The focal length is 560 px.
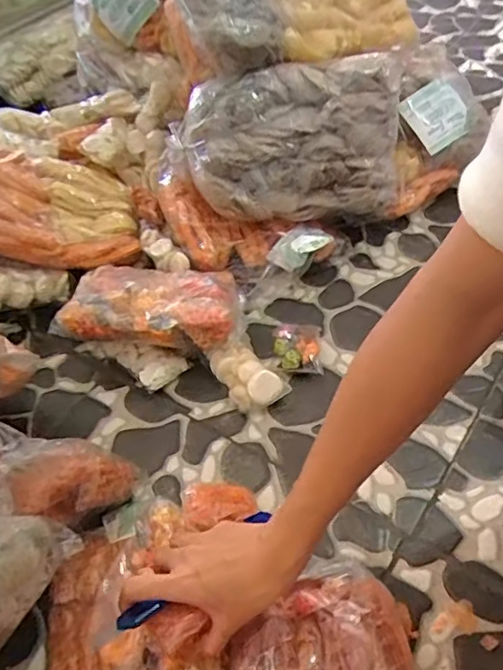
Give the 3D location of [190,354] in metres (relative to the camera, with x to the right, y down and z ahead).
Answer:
(-0.070, 0.023, 0.657)

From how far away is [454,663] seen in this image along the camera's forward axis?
435 millimetres

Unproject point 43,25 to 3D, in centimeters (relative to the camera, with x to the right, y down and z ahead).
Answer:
(-35.5, -53.2, 100.9)

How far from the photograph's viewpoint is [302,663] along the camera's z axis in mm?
415

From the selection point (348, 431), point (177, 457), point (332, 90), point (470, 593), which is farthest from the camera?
point (332, 90)

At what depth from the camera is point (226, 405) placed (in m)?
0.638

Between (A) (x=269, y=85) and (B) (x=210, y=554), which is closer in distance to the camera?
(B) (x=210, y=554)

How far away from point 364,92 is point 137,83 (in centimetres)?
36.2

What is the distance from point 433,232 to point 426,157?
0.366 feet

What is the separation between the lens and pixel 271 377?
2.038 ft

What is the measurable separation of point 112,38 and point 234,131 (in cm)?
31.5

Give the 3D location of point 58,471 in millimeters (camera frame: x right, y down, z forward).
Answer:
(-165, 119, 497)

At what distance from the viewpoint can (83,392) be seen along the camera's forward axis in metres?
0.678

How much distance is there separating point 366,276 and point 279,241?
12.5 centimetres

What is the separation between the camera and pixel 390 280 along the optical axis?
72.1cm

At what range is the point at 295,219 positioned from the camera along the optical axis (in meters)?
0.725

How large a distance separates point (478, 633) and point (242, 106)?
60.4cm

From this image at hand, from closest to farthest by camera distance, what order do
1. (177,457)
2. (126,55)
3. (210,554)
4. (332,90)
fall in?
(210,554) < (177,457) < (332,90) < (126,55)

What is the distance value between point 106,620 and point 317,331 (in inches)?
14.86

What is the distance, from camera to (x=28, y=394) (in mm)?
683

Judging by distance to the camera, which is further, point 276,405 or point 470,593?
point 276,405

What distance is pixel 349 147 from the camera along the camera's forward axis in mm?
693

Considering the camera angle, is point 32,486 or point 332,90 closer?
point 32,486
